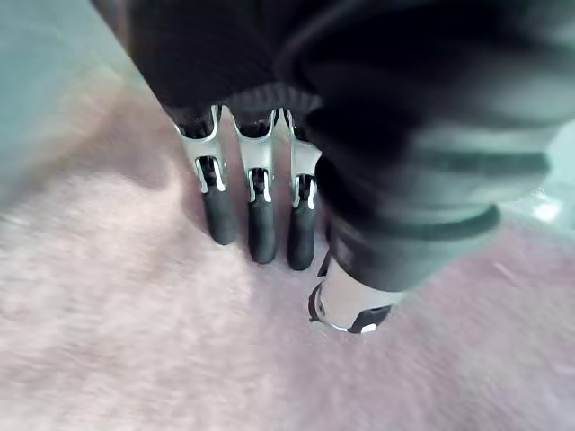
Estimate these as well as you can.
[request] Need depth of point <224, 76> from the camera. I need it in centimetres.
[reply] 7.3
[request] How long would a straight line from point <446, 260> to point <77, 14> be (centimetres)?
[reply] 16.1
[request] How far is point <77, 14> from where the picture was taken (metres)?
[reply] 0.108
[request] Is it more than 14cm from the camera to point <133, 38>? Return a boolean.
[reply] false
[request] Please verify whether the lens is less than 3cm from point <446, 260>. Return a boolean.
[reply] false
